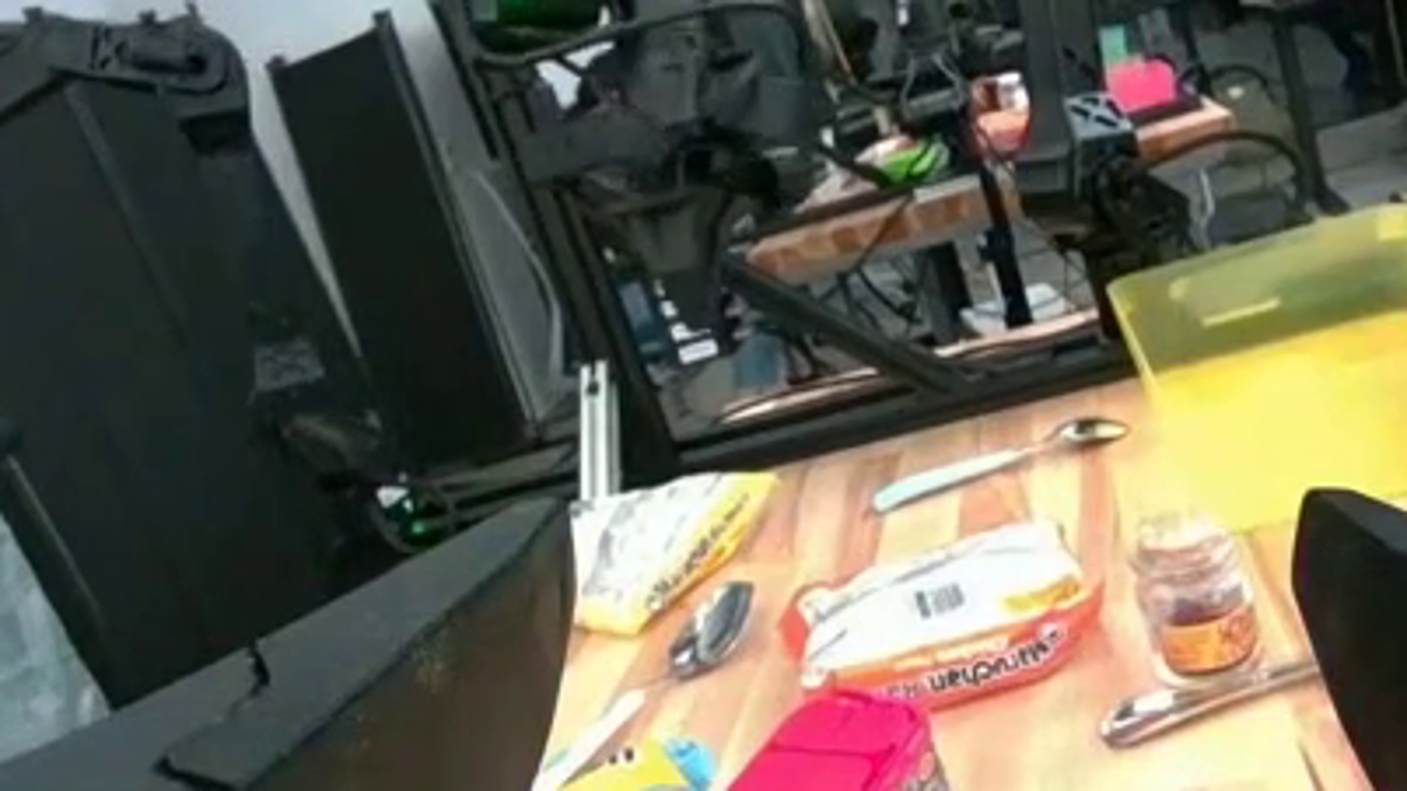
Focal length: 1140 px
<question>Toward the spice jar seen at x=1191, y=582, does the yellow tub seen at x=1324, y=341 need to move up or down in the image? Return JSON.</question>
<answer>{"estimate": "down"}</answer>
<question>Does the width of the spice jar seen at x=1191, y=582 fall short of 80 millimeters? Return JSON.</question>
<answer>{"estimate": true}</answer>
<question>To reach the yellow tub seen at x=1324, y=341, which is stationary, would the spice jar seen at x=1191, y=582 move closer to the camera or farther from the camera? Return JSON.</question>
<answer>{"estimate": "farther"}</answer>
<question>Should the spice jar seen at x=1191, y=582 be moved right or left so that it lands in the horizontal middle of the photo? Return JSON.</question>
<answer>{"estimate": "left"}</answer>
